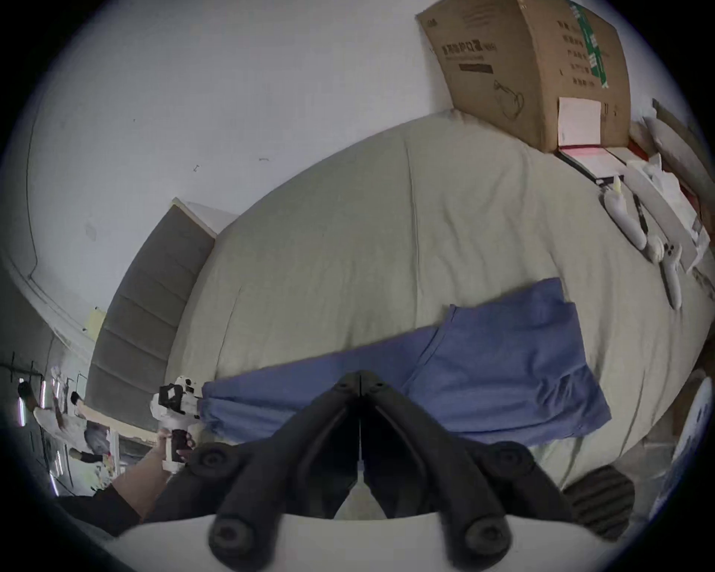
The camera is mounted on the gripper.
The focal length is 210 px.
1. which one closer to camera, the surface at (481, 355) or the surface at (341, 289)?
It's the surface at (481, 355).
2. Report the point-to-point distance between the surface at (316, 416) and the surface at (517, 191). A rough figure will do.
Around 47 cm, point to point.
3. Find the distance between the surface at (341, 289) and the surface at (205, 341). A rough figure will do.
It comes to 49 cm.
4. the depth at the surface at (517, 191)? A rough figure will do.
That's 31 cm.
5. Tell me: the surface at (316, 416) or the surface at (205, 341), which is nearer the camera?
The surface at (316, 416) is closer.
